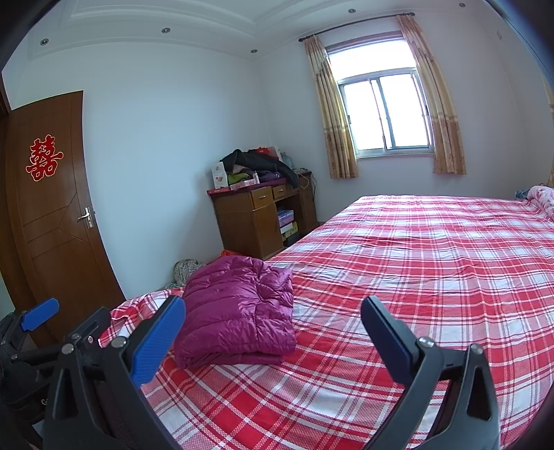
distance camera the spot at column 200, row 161
1: 2.02 m 2: 0.97 m
Answer:
1
distance camera the spot at column 378, row 167
1: 13.27 m 2: 3.87 m 3: 7.17 m 4: 2.09 m
Answer:
4
distance camera the spot at column 281, row 225
1: 2.28 m 2: 1.07 m 3: 0.50 m 4: 4.86 m
Answer:
1
distance camera the spot at column 334, row 88
1: 9.17 m 2: 4.23 m 3: 19.86 m 4: 1.95 m
Answer:
4
distance camera the spot at column 194, row 153
1: 4.89 m 2: 7.73 m 3: 3.09 m 4: 1.96 m
Answer:
4
